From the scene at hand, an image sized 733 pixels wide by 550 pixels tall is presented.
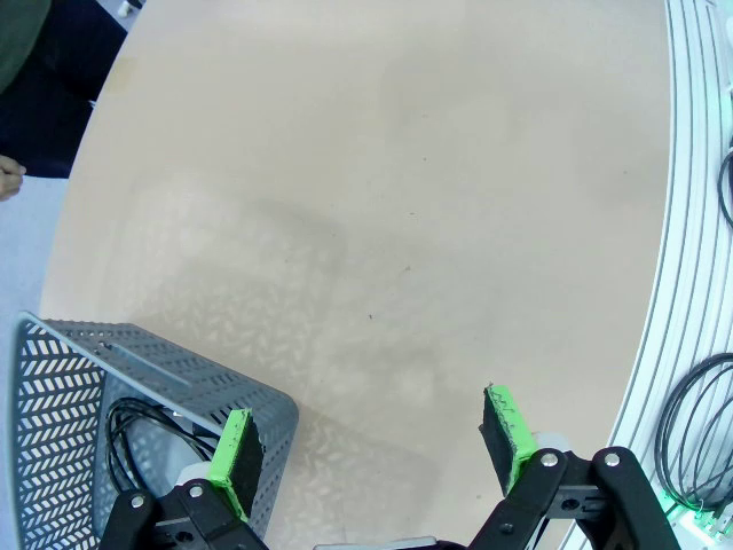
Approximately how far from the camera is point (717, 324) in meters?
0.282

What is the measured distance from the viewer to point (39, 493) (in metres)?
0.270

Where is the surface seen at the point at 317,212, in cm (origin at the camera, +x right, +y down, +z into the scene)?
(-3.9, -5.5, 32.8)

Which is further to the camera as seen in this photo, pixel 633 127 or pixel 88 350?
pixel 633 127

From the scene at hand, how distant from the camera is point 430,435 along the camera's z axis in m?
0.311

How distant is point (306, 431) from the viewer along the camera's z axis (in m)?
0.325

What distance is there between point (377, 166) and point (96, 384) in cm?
33.7

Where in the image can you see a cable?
[144,437]

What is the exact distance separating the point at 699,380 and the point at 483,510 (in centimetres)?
23.0

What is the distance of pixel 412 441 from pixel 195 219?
0.265m

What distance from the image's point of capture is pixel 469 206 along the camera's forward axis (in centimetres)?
31.2

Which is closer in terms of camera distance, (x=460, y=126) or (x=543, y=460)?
(x=543, y=460)

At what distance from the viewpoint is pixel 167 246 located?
0.348m

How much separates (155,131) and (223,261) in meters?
0.157

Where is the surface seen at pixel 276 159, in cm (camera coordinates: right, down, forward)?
(-7.6, -10.2, 33.4)

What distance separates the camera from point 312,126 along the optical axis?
33.0 cm

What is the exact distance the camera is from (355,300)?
322mm

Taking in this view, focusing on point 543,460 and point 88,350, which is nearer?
point 543,460
